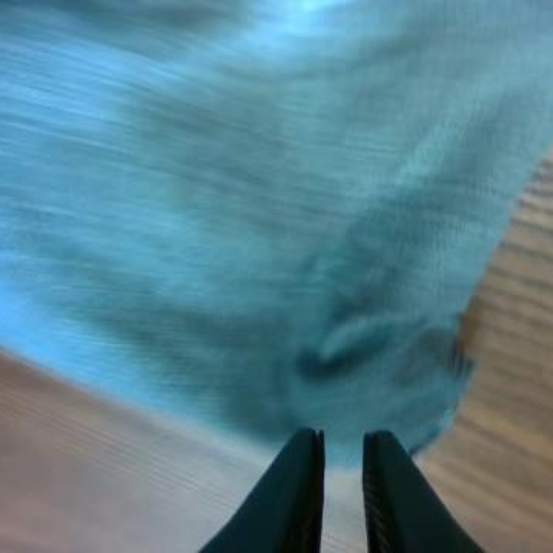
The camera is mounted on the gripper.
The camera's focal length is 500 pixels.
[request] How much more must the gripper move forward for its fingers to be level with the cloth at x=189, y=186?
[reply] Approx. 11.8 cm
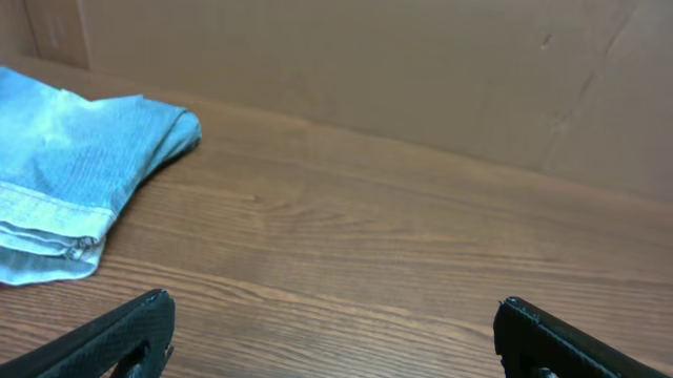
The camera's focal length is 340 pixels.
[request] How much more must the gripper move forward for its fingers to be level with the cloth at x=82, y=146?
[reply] Approx. 23.3 cm
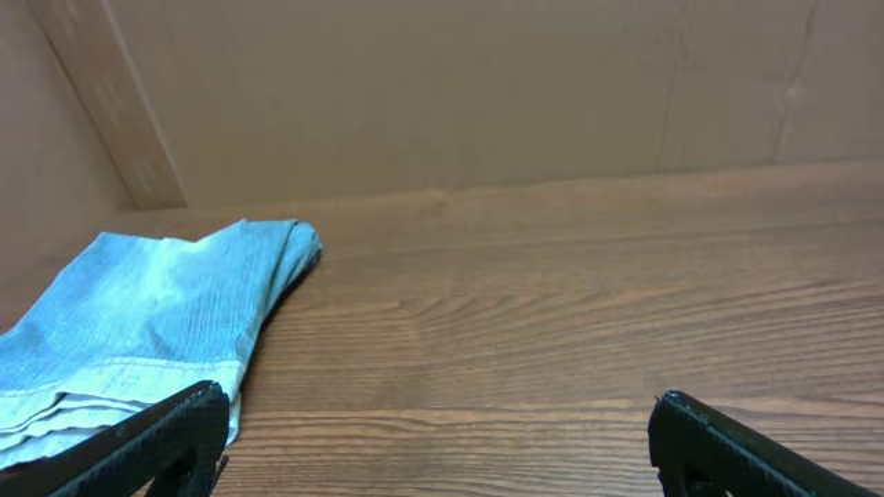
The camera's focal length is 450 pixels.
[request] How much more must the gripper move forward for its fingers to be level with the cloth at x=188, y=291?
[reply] Approx. 25.5 cm
